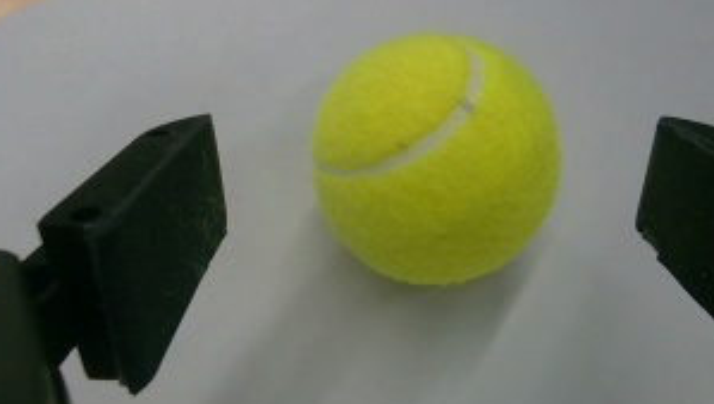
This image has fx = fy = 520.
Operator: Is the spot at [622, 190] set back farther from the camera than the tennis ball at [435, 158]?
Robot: Yes.
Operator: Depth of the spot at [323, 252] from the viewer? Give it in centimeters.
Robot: 15.8 cm.
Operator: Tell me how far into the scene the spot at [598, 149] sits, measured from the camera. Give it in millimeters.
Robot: 192 mm.
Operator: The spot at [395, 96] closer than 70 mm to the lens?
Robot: No.
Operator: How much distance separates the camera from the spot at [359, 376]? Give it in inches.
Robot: 5.5 in.
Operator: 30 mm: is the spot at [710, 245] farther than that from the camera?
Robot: Yes.
